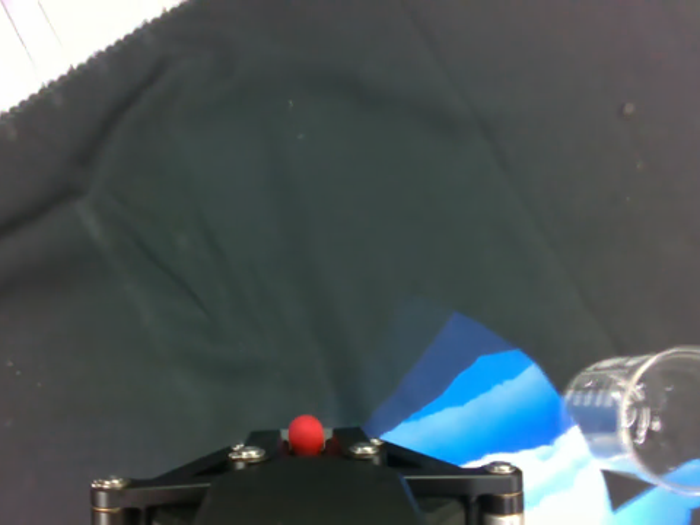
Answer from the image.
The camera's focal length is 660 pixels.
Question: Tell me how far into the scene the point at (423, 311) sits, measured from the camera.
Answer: About 470 mm.

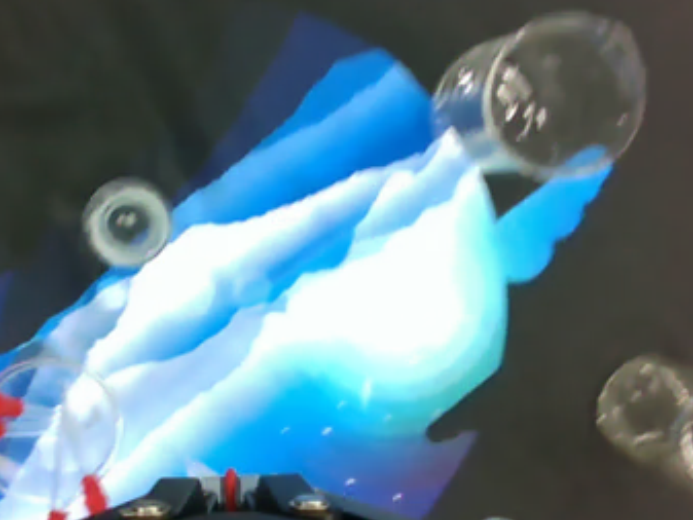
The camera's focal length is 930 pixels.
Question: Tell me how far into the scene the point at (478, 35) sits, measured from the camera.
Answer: About 563 mm.

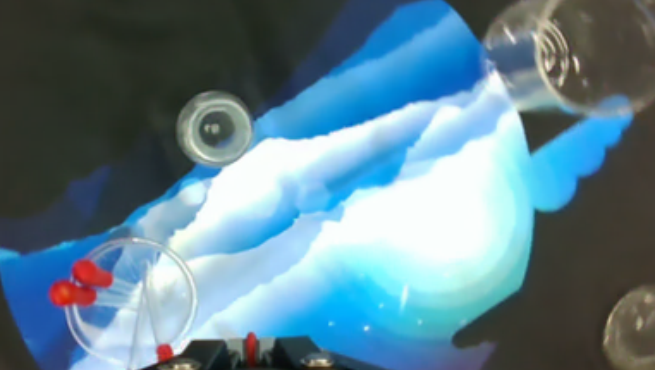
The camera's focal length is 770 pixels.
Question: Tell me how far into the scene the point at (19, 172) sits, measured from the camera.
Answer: About 489 mm.

